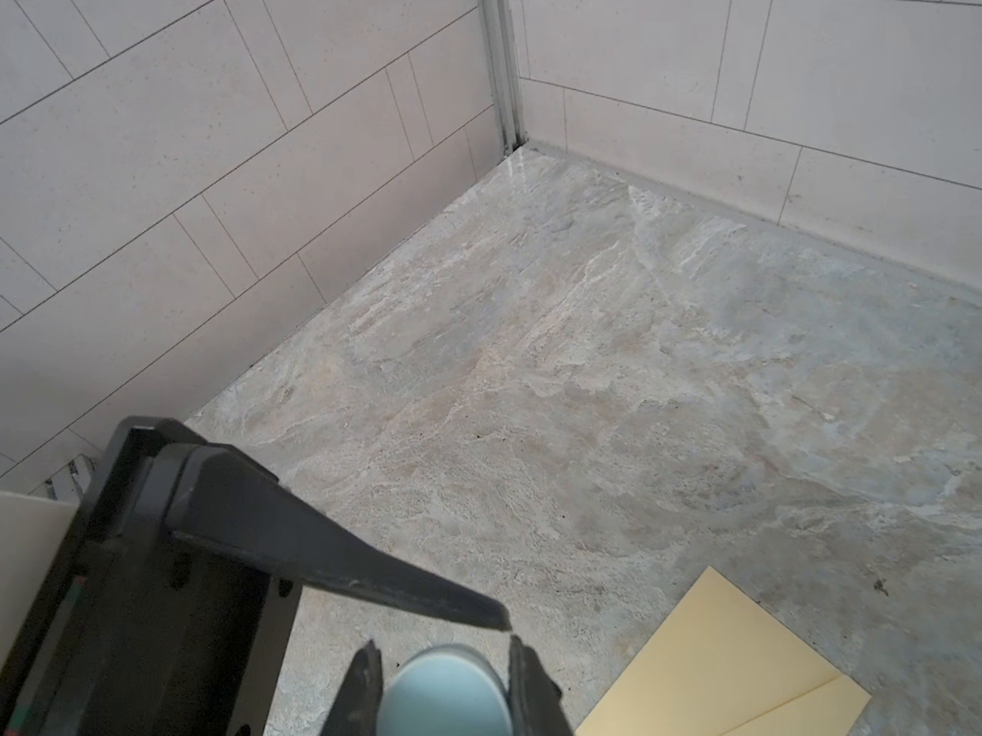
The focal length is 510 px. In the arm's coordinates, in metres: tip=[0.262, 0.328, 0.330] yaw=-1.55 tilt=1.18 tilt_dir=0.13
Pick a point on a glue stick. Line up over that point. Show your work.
Glue stick: at (444, 720)
Where the gripper would land: (442, 680)
Offset right in the picture ~ 0.003 m
Offset up in the picture ~ -0.008 m
Picture right, in the arm's axes = (cos(yaw), sin(yaw)) = (cos(-1.55), sin(-1.55)) = (0.021, -1.000)
Picture up, in the arm's axes = (-sin(yaw), cos(yaw)) = (1.000, 0.021)
Move = offset right * picture right + offset up * picture up = 0.003 * (0.021, -1.000) + (-0.008) * (1.000, 0.021) = (-0.008, -0.003) m
New position = tip + move = (0.262, 0.328) + (-0.008, -0.003) = (0.254, 0.325) m
Distance to move = sqrt((-0.008)**2 + (-0.003)**2) = 0.009 m
Already lined up (within 0.02 m)? 0.009 < 0.02, so yes
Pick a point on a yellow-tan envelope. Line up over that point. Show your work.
Yellow-tan envelope: at (731, 691)
Where the gripper would land: (442, 680)
Offset right in the picture ~ 0.115 m
Offset up in the picture ~ 0.049 m, after correcting for the viewing angle (in raw pixels, the point is below the landing spot)
Picture right, in the arm's axes = (cos(yaw), sin(yaw)) = (cos(-1.55), sin(-1.55)) = (0.021, -1.000)
Picture up, in the arm's axes = (-sin(yaw), cos(yaw)) = (1.000, 0.021)
Move = offset right * picture right + offset up * picture up = 0.115 * (0.021, -1.000) + 0.049 * (1.000, 0.021) = (0.051, -0.114) m
New position = tip + move = (0.262, 0.328) + (0.051, -0.114) = (0.313, 0.214) m
Distance to move = sqrt(0.051**2 + (-0.114)**2) = 0.125 m
Already lined up (within 0.02 m)? 0.125 >= 0.02, so no
